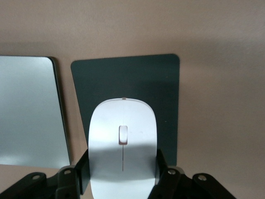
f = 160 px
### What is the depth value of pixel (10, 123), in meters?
0.281

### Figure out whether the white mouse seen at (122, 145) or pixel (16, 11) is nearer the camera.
white mouse seen at (122, 145)

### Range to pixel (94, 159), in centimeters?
13.0

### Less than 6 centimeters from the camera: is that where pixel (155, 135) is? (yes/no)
no

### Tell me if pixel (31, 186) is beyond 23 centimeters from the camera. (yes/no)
no

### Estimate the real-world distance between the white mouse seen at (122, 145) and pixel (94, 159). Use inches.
1.0

